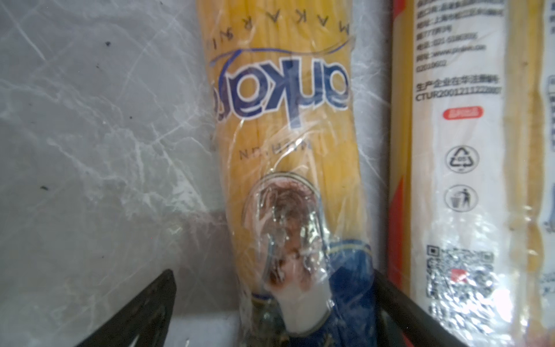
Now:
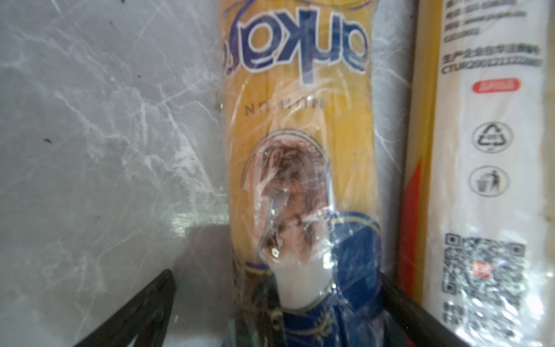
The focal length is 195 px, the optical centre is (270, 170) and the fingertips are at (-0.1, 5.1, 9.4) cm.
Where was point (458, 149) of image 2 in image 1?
[433, 170]
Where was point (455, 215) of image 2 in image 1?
[434, 229]
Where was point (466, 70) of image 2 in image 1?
[437, 98]
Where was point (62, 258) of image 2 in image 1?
[70, 300]
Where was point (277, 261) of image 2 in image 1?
[280, 291]
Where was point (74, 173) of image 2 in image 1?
[74, 217]
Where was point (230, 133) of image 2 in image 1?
[227, 175]
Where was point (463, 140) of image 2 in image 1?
[437, 162]
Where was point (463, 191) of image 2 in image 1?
[439, 208]
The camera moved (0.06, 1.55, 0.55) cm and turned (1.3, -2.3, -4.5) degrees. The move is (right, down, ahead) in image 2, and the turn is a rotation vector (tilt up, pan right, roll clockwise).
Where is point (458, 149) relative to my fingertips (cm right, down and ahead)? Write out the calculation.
Match in image 1: (433, 170)
Lens distortion: small
With the camera's turn undone = (433, 170) rotated by (-1.3, 2.3, 4.5) degrees = (446, 188)
Disparity in y = 188 - 149 = 39 px
Pixels from centre = 188 - 170 = 18 px
Depth = (focal length × move down - pixels from centre × move ahead) / disparity = (195 × 1.55 - 18 × 0.55) / 39 = (302.25 - 9.9) / 39 = 292.35 / 39 = 7.5 cm
Right of the camera = (x - centre x) × depth / focal length = (458 - 270) × 7.5 / 195 = 7.2 cm
Down from the camera = (y - centre y) × depth / focal length = (149 - 170) × 7.5 / 195 = -0.8 cm
From the fingertips = (right, down, depth) - fingertips = (7.2, -0.8, 7.5) - (-0.1, 5.1, 9.4) = (7.3, -5.9, -1.9) cm
Between the fingers? no
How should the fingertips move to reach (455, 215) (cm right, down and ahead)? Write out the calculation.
Match in image 1: (434, 229)
Lens distortion: small
With the camera's turn undone = (434, 229) rotated by (-1.3, 2.3, 4.5) degrees = (444, 250)
Disparity in y = 250 - 215 = 35 px
Pixels from centre = 250 - 170 = 80 px
Depth = (focal length × move down - pixels from centre × move ahead) / disparity = (195 × 1.55 - 80 × 0.55) / 35 = (302.25 - 44) / 35 = 258.25 / 35 = 7.4 cm
Right of the camera = (x - centre x) × depth / focal length = (455 - 270) × 7.4 / 195 = 7.0 cm
Down from the camera = (y - centre y) × depth / focal length = (215 - 170) × 7.4 / 195 = 1.7 cm
From the fingertips = (right, down, depth) - fingertips = (7.0, 1.7, 7.4) - (-0.1, 5.1, 9.4) = (7.1, -3.4, -2.0) cm
Between the fingers? no
